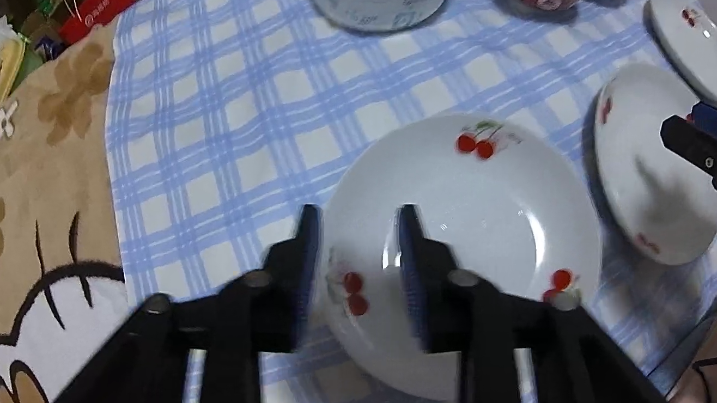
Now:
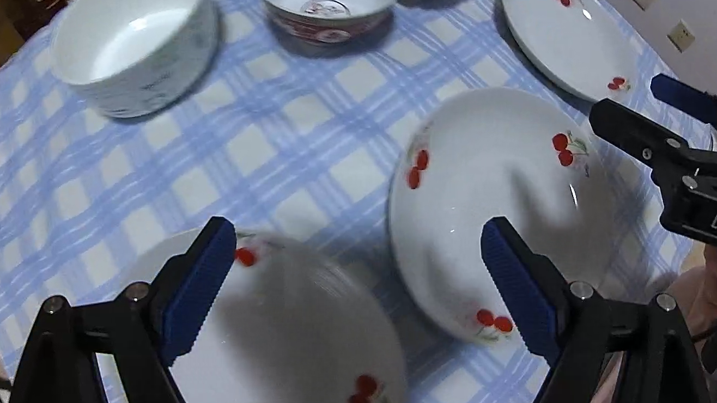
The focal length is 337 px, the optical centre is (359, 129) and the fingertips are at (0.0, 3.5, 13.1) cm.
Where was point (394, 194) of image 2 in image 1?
[598, 118]
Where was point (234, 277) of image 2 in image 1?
[472, 165]
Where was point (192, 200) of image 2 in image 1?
[430, 103]
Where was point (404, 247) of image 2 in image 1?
[602, 160]
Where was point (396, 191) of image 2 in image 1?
[598, 117]
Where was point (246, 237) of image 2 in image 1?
[494, 128]
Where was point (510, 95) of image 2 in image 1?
[664, 74]
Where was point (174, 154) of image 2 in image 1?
[414, 65]
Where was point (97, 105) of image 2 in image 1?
[340, 12]
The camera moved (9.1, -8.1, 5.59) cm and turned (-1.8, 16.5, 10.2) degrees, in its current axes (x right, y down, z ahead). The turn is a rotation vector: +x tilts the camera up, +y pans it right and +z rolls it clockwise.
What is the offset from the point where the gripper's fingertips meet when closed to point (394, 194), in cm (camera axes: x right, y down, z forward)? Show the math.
Same point in image 1: (598, 118)
Lens distortion: too large to triangulate
Depth ≈ 19.9 cm
Right of the camera = (x - centre x) * depth / focal length = (394 - 359) * 19.9 / 337 = 2.1 cm
Down from the camera = (y - centre y) * depth / focal length = (194 - 129) * 19.9 / 337 = 3.8 cm
From the fingertips = (right, down, depth) - fingertips = (2.1, 3.8, 19.9) - (0.0, 3.5, 13.1) = (2.1, 0.3, 6.8) cm
Would the fingertips close on that exact spot? no
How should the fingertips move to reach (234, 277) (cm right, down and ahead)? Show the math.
Same point in image 1: (472, 165)
Lens distortion: too large to triangulate
Depth ≈ 18.1 cm
Right of the camera ≈ -7.6 cm
Down from the camera ≈ 9.0 cm
From the fingertips = (right, down, depth) - fingertips = (-7.6, 9.0, 18.1) - (0.0, 3.5, 13.1) = (-7.6, 5.5, 5.0) cm
Would the fingertips close on that exact spot? no
